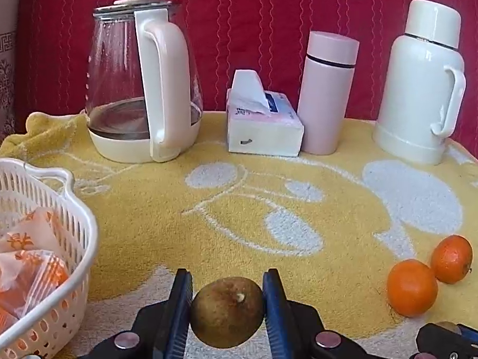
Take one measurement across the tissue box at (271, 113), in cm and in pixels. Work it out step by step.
True size ~ 9.1 cm
Edges: (227, 110), (297, 115)
Size in the image = sqrt((297 - 227)**2 + (115 - 110)**2) = 70 px
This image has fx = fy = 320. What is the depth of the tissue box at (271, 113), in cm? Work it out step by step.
Depth = focal length * true size / size in the image = 320 * 9.1 / 70 = 41.6 cm
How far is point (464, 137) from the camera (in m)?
0.786
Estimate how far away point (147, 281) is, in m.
0.223
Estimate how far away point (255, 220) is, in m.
0.284
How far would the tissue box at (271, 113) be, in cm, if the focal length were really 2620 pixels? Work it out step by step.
Depth = focal length * true size / size in the image = 2620 * 9.1 / 70 = 340.6 cm
